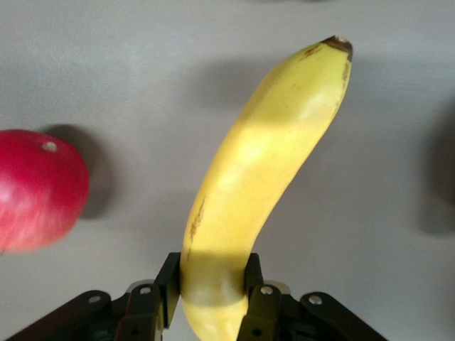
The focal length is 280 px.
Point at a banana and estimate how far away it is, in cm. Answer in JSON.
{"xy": [291, 109], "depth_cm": 10.6}
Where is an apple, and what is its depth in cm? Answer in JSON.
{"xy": [43, 170], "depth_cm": 15.8}
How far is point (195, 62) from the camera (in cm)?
18.7
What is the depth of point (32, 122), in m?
0.202
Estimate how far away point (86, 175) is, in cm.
18.6
